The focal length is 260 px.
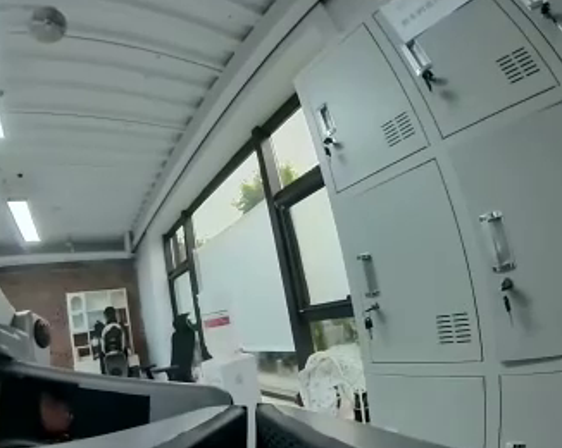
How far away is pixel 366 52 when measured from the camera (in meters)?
0.653

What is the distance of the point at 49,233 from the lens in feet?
10.509

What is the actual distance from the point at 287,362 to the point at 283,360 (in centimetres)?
4.4

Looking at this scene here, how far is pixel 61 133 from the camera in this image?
1.835 m

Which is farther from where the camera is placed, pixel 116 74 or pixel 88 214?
pixel 88 214

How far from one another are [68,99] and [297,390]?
9.434 feet

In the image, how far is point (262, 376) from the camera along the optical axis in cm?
222.2

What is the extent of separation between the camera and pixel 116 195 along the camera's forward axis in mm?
3043

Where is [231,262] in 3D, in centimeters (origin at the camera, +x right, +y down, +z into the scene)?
(-49.1, 38.1, 255.6)

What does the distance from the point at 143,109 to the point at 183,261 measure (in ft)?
6.781

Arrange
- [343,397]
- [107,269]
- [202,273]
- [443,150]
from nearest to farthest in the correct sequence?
[443,150]
[343,397]
[202,273]
[107,269]

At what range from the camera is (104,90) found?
5.514ft

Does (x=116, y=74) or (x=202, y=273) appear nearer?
(x=116, y=74)

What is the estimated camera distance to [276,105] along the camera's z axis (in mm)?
2034

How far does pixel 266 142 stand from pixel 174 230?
7.479 feet

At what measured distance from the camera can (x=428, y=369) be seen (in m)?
0.476

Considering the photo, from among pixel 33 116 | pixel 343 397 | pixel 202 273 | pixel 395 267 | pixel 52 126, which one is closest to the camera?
pixel 395 267

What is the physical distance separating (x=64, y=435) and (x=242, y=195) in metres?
2.455

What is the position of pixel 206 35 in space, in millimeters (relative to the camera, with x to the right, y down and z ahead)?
(-470, -1303, 1598)

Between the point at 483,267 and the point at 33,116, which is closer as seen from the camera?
the point at 483,267

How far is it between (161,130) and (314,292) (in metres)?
2.011

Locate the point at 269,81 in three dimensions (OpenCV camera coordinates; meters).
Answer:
(-0.064, -1.002, 1.783)

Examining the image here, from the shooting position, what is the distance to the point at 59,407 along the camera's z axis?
0.200 ft
